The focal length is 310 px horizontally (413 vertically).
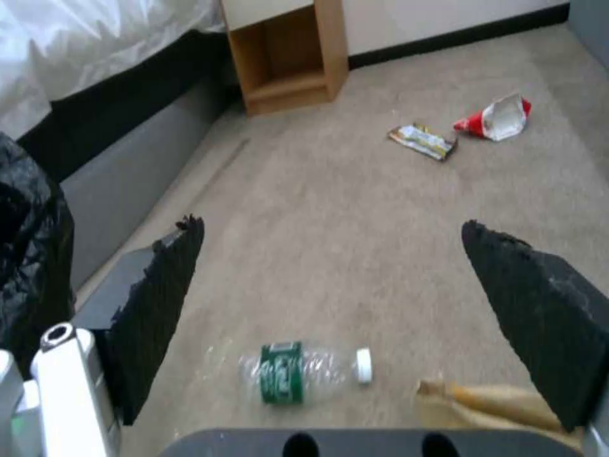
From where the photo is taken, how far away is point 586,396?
0.072m

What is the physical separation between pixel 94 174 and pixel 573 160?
1.115 meters

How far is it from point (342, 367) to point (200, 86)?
1.204 metres

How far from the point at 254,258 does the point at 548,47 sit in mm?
1099

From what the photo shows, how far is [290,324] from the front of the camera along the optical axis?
20.94 inches

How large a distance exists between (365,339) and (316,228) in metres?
0.265

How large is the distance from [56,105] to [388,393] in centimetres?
87.2

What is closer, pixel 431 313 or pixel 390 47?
pixel 431 313

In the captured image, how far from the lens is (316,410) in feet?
1.374

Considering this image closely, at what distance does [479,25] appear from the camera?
4.026 ft

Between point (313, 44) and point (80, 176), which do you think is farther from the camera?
point (313, 44)

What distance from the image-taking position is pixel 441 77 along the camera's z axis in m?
1.102

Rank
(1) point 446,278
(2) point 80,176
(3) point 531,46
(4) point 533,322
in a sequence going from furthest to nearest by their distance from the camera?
(3) point 531,46 > (2) point 80,176 > (1) point 446,278 > (4) point 533,322

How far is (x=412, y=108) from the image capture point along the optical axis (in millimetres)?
991

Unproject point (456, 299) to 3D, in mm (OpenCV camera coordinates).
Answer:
(235, 83, 479)

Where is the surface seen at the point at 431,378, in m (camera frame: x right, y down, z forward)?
(0.167, 0.149, 0.407)

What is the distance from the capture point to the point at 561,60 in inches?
36.70

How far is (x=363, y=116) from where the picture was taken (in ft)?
3.439

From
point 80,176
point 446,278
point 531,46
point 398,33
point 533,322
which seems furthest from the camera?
point 398,33

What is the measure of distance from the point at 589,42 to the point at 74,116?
1460 millimetres

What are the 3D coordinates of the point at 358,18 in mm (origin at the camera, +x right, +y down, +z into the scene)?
(238, -694, 1361)

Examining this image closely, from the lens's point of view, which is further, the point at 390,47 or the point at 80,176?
the point at 390,47

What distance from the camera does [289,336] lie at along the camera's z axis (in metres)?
0.514
